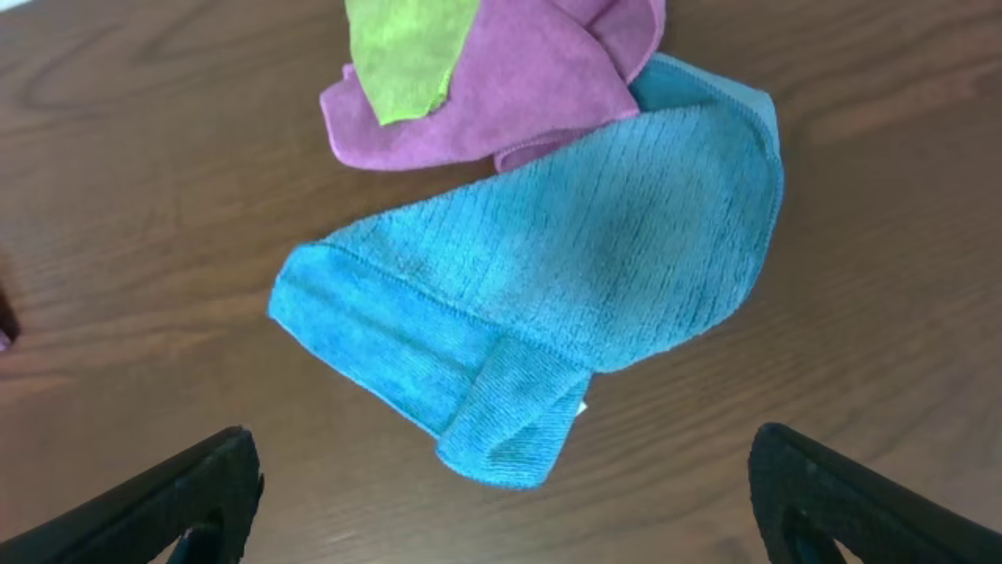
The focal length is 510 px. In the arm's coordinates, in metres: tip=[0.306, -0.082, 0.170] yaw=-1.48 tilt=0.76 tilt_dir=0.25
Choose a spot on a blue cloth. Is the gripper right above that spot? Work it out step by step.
Blue cloth: at (517, 284)
Where the gripper would land: (549, 456)
Gap right in the picture ≈ -0.015 m
Gap up in the picture ≈ 0.089 m
Picture right, in the arm's axes = (cos(yaw), sin(yaw)) = (cos(-1.48), sin(-1.48)) = (0.091, -0.996)
Picture up, in the arm's axes = (-sin(yaw), cos(yaw)) = (0.996, 0.091)
Move = gap right × picture right + gap up × picture up = -0.015 × (0.091, -0.996) + 0.089 × (0.996, 0.091) = (0.087, 0.023) m
New position = tip + move = (0.306, -0.082) + (0.087, 0.023) = (0.393, -0.059) m
Length of the move = √(0.087² + 0.023²) = 0.090 m
Lined up (within 0.02 m)? 0.090 ≥ 0.02, so no
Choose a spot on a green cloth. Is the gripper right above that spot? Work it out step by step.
Green cloth: at (409, 32)
Where the gripper would land: (549, 456)
Gap right in the picture ≈ -0.079 m
Gap up in the picture ≈ 0.252 m
Picture right, in the arm's axes = (cos(yaw), sin(yaw)) = (cos(-1.48), sin(-1.48)) = (0.091, -0.996)
Picture up, in the arm's axes = (-sin(yaw), cos(yaw)) = (0.996, 0.091)
Move = gap right × picture right + gap up × picture up = -0.079 × (0.091, -0.996) + 0.252 × (0.996, 0.091) = (0.244, 0.102) m
New position = tip + move = (0.306, -0.082) + (0.244, 0.102) = (0.550, 0.020) m
Length of the move = √(0.244² + 0.102²) = 0.264 m
Lined up (within 0.02 m)? 0.264 ≥ 0.02, so no
